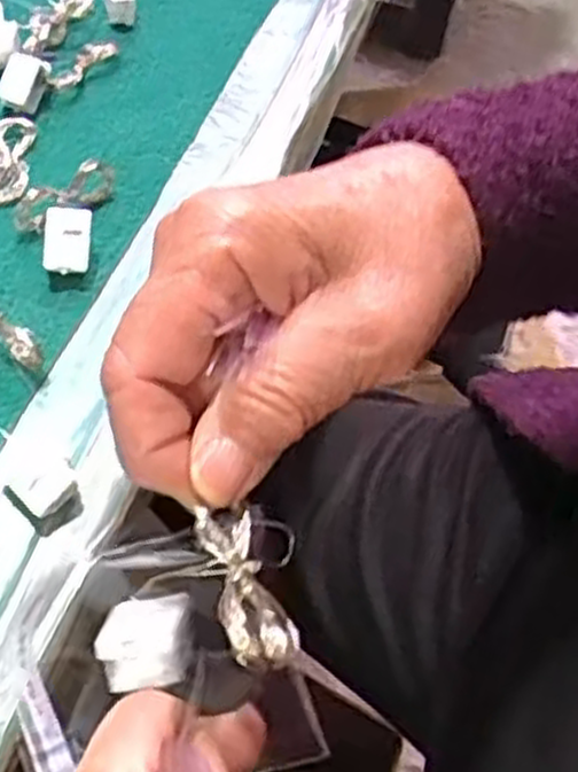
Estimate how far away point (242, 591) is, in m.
0.20
